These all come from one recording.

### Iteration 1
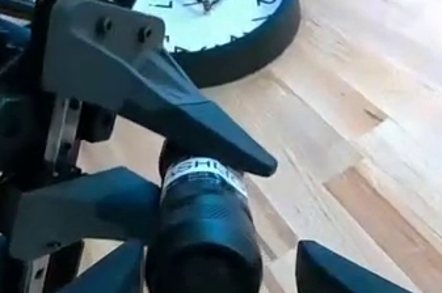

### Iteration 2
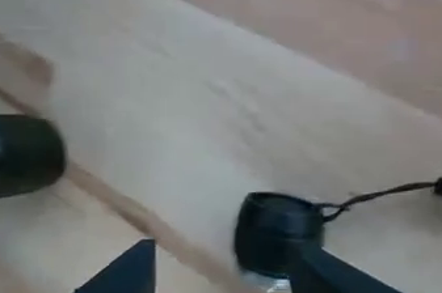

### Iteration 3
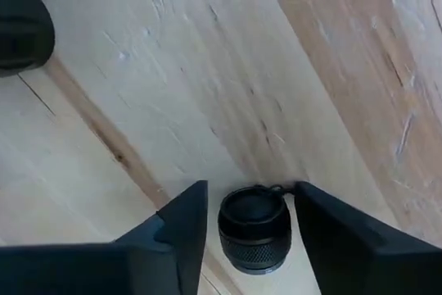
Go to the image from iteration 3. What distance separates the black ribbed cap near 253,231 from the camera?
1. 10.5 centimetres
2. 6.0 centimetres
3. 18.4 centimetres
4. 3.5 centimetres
1
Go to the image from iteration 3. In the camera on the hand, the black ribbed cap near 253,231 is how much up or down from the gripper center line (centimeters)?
Down 1.2 centimetres.
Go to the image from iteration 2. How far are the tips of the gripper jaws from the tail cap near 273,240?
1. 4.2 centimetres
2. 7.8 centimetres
1
